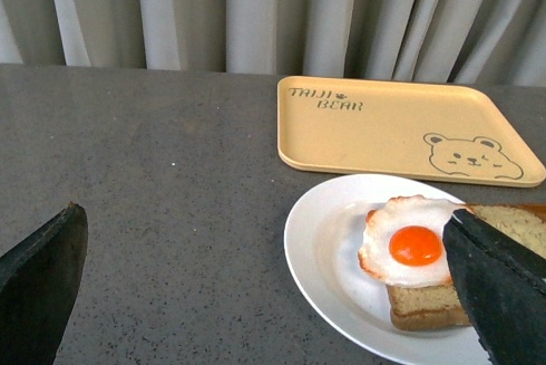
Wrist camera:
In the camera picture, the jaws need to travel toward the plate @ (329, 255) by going down.
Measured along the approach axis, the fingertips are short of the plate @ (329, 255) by twenty-one centimetres.
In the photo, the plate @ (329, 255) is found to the right of the gripper.
